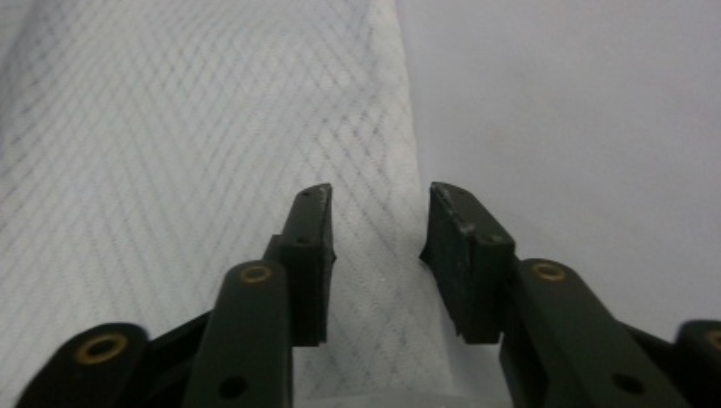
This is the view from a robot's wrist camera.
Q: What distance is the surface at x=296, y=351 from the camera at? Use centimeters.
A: 10.2cm.
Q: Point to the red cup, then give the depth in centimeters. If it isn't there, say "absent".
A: absent
